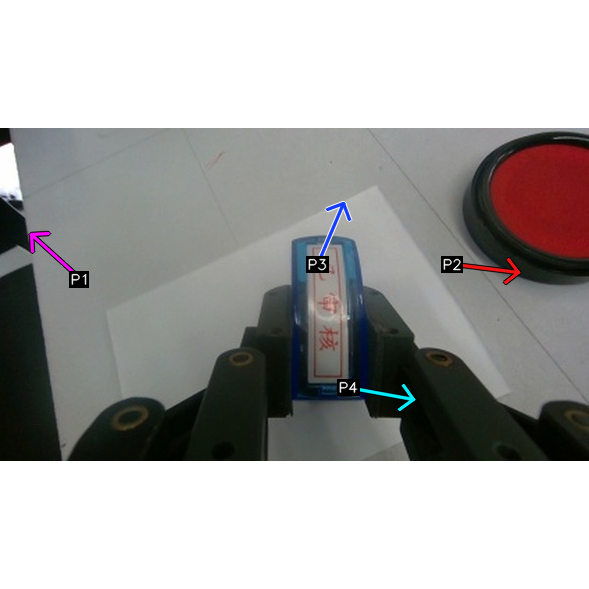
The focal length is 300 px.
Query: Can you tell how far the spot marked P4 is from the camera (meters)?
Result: 0.071 metres
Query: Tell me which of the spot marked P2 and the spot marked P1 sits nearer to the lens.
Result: the spot marked P2
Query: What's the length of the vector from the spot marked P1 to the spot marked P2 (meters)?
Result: 0.252 metres
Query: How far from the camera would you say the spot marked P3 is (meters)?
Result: 0.151 metres
